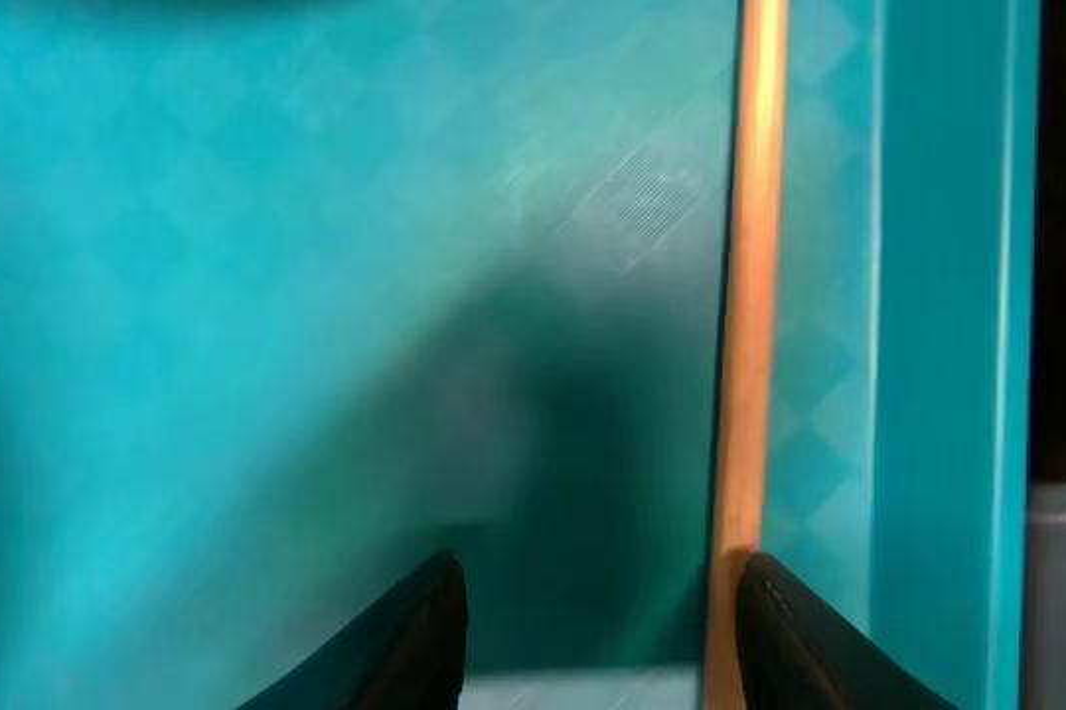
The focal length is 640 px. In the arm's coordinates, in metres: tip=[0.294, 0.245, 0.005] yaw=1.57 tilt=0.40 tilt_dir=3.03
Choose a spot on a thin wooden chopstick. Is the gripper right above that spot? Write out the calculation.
Thin wooden chopstick: at (764, 38)
Going straight down, the gripper lands at: (595, 563)
Offset right in the picture ~ 0.027 m
Offset up in the picture ~ 0.085 m
Picture right, in the arm's axes = (cos(yaw), sin(yaw)) = (cos(1.57), sin(1.57)) = (0.001, 1.000)
Picture up, in the arm's axes = (-sin(yaw), cos(yaw)) = (-1.000, 0.001)
Move = offset right * picture right + offset up * picture up = 0.027 * (0.001, 1.000) + 0.085 * (-1.000, 0.001) = (-0.085, 0.027) m
New position = tip + move = (0.294, 0.245) + (-0.085, 0.027) = (0.209, 0.272) m
Length of the move = sqrt((-0.085)**2 + 0.027**2) = 0.089 m
Lined up (within 0.02 m)? 0.089 >= 0.02, so no
